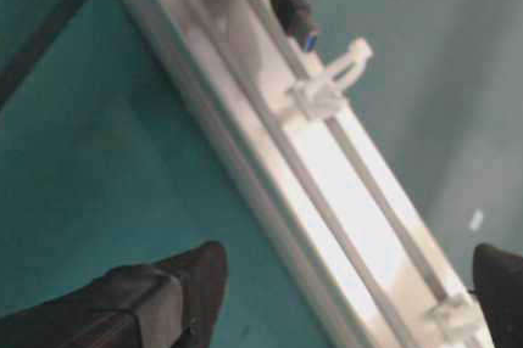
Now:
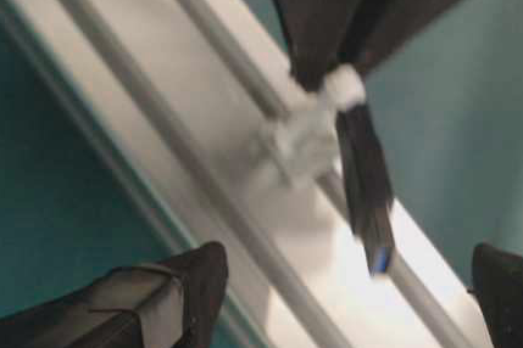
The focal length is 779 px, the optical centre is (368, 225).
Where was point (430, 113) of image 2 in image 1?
[400, 105]
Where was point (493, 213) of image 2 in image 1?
[434, 174]
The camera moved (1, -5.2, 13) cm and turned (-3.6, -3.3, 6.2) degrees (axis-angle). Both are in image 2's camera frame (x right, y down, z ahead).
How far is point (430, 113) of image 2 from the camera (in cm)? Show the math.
Match in image 1: (400, 105)
Lens distortion: small
With the camera's turn undone = (400, 105) rotated by (3.6, 3.3, -6.2) degrees = (430, 49)
Parallax in y = 49 - 113 = -64 px
Pixels from centre = 49 - 225 = -176 px
Depth = (focal length × move down - pixels from centre × move ahead) / parallax = (779 × (-5.2) - (-176) × 13) / (-64) = (-4050.8 - (-2288)) / (-64) = -1762.8 / (-64) = 27.5 cm
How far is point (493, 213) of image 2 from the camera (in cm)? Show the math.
Match in image 1: (434, 174)
Lens distortion: small
With the camera's turn undone = (434, 174) rotated by (3.6, 3.3, -6.2) degrees = (471, 115)
Parallax in y = 115 - 213 = -98 px
Pixels from centre = 115 - 225 = -110 px
Depth = (focal length × move down - pixels from centre × move ahead) / parallax = (779 × (-5.2) - (-110) × 13) / (-98) = (-4050.8 - (-1430)) / (-98) = -2620.8 / (-98) = 26.7 cm
